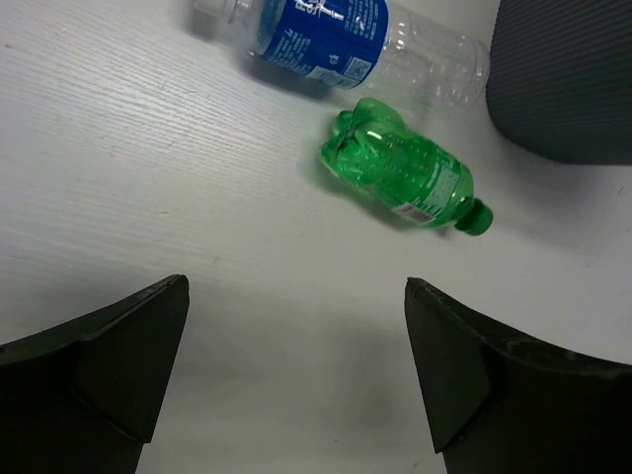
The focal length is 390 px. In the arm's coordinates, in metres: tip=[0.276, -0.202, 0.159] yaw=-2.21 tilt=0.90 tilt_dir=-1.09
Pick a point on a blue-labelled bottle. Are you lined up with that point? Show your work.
Blue-labelled bottle: pixel (373, 48)
Going straight down, the gripper lands at: (206, 246)
Gap right in the picture ≈ 0.092 m
Gap up in the picture ≈ 0.128 m
Picture right, in the arm's axes = (cos(yaw), sin(yaw)) = (cos(-2.21), sin(-2.21)) = (-0.597, -0.803)
Picture up, in the arm's axes = (-sin(yaw), cos(yaw)) = (0.803, -0.597)
Move = gap right · picture right + gap up · picture up = 0.092 · (-0.597, -0.803) + 0.128 · (0.803, -0.597) = (0.048, -0.150) m
New position = tip + move = (0.276, -0.202) + (0.048, -0.150) = (0.324, -0.352) m
Length of the move = √(0.048² + (-0.150)²) = 0.157 m
Lined up (within 0.02 m)? 0.157 ≥ 0.02, so no
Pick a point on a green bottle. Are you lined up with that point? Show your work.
Green bottle: pixel (373, 153)
Going straight down, the gripper lands at: (206, 246)
Gap right in the picture ≈ 0.103 m
Gap up in the picture ≈ 0.064 m
Picture right, in the arm's axes = (cos(yaw), sin(yaw)) = (cos(-2.21), sin(-2.21)) = (-0.597, -0.803)
Picture up, in the arm's axes = (-sin(yaw), cos(yaw)) = (0.803, -0.597)
Move = gap right · picture right + gap up · picture up = 0.103 · (-0.597, -0.803) + 0.064 · (0.803, -0.597) = (-0.010, -0.121) m
New position = tip + move = (0.276, -0.202) + (-0.010, -0.121) = (0.266, -0.323) m
Length of the move = √((-0.010)² + (-0.121)²) = 0.121 m
Lined up (within 0.02 m)? 0.121 ≥ 0.02, so no
